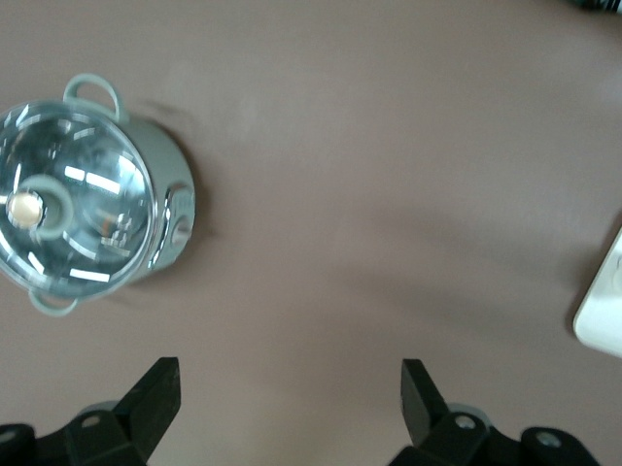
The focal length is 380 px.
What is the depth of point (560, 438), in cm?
9.7
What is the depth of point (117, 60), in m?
0.550
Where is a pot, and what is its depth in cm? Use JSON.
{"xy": [98, 186], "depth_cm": 53.7}
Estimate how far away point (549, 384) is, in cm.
59.0
